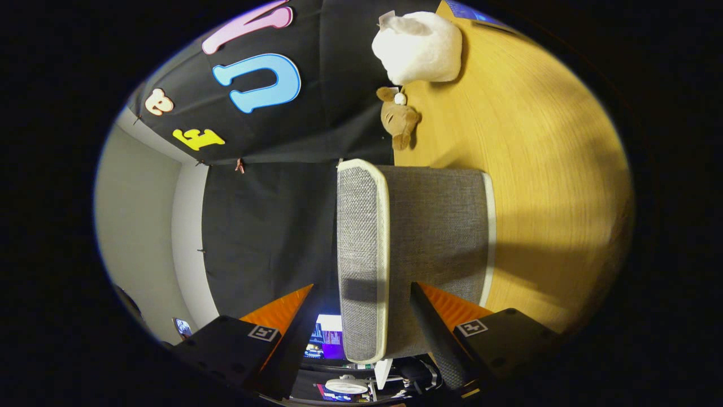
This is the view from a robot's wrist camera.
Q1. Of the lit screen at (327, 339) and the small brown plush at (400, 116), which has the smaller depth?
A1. The small brown plush.

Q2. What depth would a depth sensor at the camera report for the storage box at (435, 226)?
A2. About 17.1 cm.

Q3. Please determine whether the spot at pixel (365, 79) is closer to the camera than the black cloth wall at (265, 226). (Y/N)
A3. Y.

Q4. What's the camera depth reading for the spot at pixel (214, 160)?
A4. About 99.7 cm.

